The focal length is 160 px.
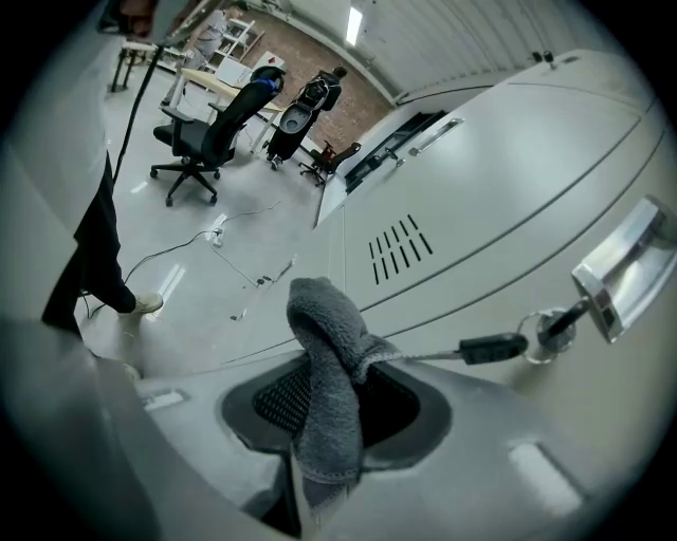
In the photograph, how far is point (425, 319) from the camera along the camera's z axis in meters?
0.099

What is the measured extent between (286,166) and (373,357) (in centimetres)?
328.0

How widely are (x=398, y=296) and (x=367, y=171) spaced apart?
3227 mm

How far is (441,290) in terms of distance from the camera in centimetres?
10.1

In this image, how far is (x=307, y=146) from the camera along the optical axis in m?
3.538

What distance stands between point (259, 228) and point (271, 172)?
128.1cm

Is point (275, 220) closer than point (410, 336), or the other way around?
point (410, 336)

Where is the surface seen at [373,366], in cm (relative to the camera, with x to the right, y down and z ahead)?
(1.9, 5.1, 7.7)

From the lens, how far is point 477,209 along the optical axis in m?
0.101

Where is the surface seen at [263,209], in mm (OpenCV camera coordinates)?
(-818, -668, 1578)

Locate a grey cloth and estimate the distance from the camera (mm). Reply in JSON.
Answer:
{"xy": [326, 359], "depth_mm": 85}

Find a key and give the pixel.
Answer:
(491, 347)

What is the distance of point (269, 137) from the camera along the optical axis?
2.567 m

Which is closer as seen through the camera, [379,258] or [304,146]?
[379,258]

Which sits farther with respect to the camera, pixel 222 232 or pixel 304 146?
pixel 304 146

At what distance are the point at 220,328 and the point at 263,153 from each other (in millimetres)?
2789

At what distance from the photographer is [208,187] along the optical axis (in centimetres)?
106.3

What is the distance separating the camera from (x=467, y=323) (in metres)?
0.077

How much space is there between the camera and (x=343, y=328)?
87 millimetres
